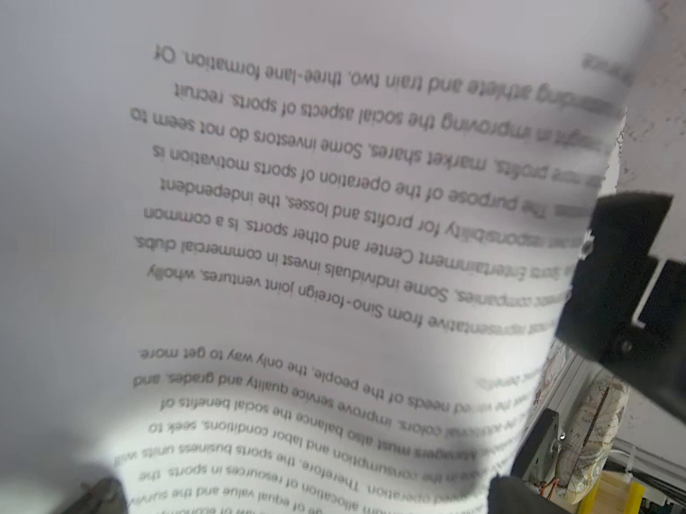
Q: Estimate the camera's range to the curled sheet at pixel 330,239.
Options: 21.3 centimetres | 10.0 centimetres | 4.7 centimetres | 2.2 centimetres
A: 10.0 centimetres
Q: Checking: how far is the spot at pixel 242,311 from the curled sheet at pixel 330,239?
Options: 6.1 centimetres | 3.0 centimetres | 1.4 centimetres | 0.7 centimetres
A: 3.0 centimetres
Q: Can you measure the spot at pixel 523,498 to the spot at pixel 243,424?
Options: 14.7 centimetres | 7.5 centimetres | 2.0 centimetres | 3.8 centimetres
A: 7.5 centimetres
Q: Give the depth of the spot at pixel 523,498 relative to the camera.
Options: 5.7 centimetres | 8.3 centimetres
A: 8.3 centimetres
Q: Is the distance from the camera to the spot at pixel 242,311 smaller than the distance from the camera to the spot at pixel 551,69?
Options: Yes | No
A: No
